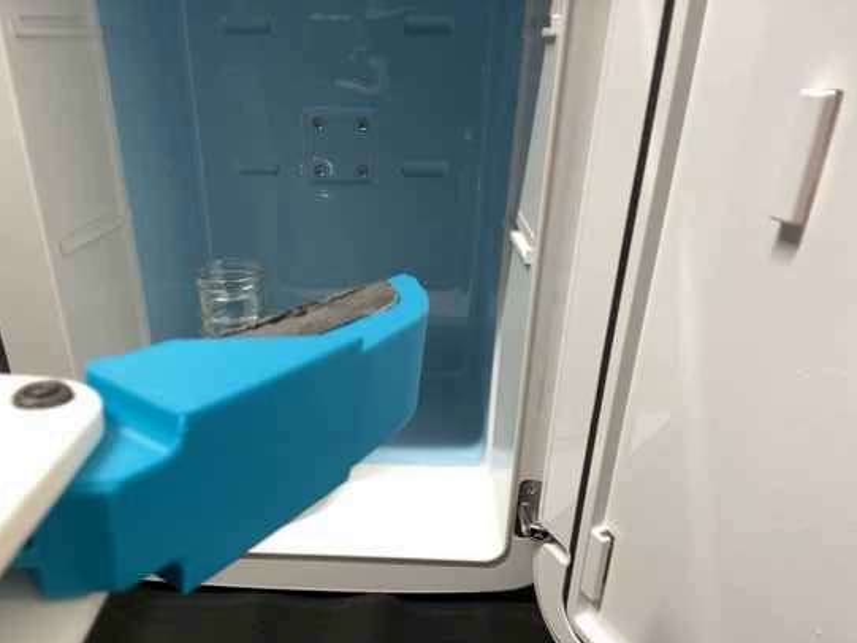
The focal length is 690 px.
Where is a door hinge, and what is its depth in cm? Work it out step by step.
Pixel: (528, 494)
Edge pixels: (532, 480), (532, 539)
Apparent size = 539 - 480 = 59 px
Physical size ~ 2.9 cm
Depth = focal length * physical size / apparent size = 690 * 2.9 / 59 = 33.9 cm
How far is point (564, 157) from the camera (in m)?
0.272
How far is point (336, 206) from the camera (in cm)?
48.9
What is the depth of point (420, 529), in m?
0.386
